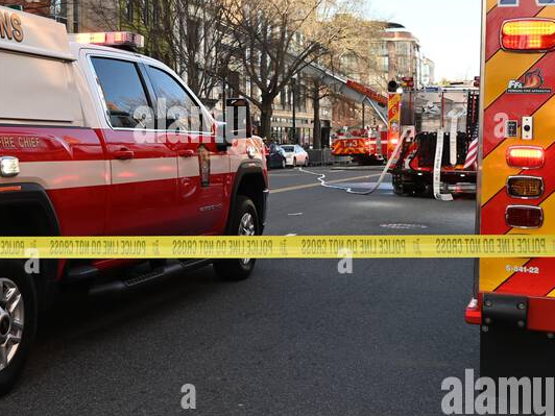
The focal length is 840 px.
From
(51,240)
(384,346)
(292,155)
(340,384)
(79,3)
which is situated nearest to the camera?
(51,240)

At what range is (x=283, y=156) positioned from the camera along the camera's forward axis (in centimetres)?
3839

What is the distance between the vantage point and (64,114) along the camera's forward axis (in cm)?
535

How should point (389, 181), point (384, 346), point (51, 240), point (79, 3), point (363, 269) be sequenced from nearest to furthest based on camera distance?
point (51, 240) < point (384, 346) < point (363, 269) < point (389, 181) < point (79, 3)

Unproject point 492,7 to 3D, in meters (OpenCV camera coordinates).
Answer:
(1.07, -1.01, 4.29)

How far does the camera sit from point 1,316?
460 centimetres

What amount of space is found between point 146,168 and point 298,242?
2438 millimetres

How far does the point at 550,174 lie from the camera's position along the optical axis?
4262 millimetres

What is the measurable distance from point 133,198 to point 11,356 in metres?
1.73

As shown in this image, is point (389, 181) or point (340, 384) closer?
point (340, 384)

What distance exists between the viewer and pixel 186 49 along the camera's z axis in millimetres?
35813

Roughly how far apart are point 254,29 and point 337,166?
9.25 m

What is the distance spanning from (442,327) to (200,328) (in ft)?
6.13

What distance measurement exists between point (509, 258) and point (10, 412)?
2710mm

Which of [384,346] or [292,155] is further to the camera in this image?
[292,155]

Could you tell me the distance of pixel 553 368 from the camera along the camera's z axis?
447 cm

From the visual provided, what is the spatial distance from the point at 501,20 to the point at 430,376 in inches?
89.4

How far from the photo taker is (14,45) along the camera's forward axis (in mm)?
4935

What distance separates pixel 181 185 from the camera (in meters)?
6.93

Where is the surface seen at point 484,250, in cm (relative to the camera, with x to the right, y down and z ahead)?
(98, 20, 414)

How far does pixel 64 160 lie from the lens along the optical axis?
517 cm

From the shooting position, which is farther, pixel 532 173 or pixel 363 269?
pixel 363 269

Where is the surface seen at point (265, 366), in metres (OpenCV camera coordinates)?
(-0.09, 1.02, 5.48)
